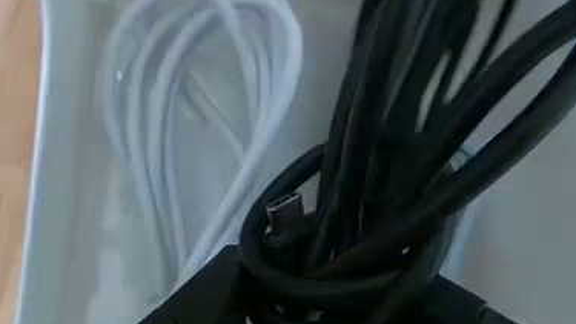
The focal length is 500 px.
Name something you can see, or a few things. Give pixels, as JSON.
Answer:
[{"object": "coiled white cable", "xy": [198, 114]}, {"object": "glossy looped black cable", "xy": [421, 129]}]

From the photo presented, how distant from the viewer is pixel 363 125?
0.285 ft

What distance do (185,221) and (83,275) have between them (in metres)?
0.035

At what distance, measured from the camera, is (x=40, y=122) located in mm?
149

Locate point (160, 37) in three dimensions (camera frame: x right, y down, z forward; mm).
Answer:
(-40, -39, 155)

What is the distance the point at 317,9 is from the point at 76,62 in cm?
7.9

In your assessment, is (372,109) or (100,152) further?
(100,152)

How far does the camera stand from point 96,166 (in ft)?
0.519

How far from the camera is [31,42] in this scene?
0.516ft

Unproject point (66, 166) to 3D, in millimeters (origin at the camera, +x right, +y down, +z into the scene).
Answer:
(-70, 2, 153)

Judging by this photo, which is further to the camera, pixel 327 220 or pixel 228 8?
pixel 228 8

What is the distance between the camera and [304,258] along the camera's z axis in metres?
0.097

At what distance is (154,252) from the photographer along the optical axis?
0.521 ft

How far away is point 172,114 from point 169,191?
0.025 m

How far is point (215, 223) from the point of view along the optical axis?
154 mm

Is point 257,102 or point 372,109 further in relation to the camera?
point 257,102

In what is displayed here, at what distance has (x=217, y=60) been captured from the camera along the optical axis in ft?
0.528

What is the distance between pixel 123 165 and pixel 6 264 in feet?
0.172
